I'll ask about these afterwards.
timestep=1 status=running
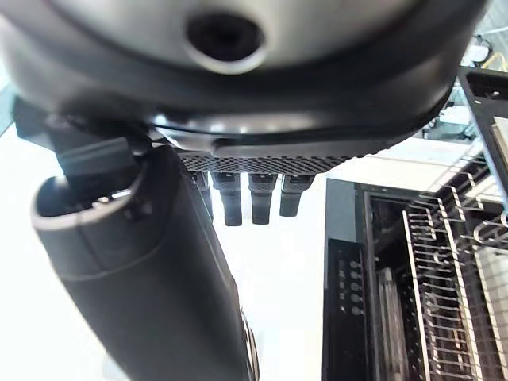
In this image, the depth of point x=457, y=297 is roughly forty-nine centimetres.
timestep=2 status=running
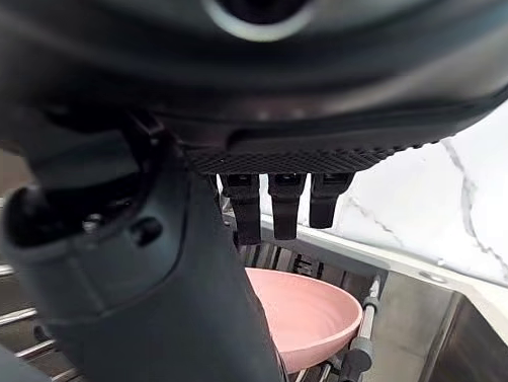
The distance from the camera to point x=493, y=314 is twenty-six centimetres.
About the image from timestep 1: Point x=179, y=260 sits six centimetres from the camera.
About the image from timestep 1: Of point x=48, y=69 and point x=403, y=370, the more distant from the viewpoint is point x=403, y=370.
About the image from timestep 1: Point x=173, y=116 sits five centimetres from the camera.
